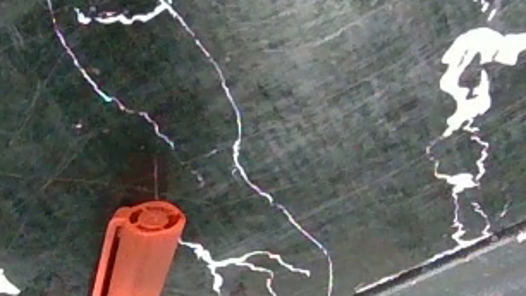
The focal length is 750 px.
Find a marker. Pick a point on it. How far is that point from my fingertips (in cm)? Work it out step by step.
Where the fingertips would meet: pixel (143, 292), depth ≈ 14.9 cm
Marker: pixel (145, 229), depth ≈ 15.2 cm
Forward = object depth − fingertip depth = 15.2 − 14.9 = 0.3 cm
Right of the fingertips ≈ 0.0 cm
Down from the fingertips ≈ -1.2 cm
Total distance = √(forward² + right² + down²) = √(0.3² + 0.0² + (-1.2)²) = 1.2 cm
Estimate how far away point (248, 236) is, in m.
0.167
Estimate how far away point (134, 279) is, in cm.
15.8
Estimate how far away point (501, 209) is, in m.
0.171
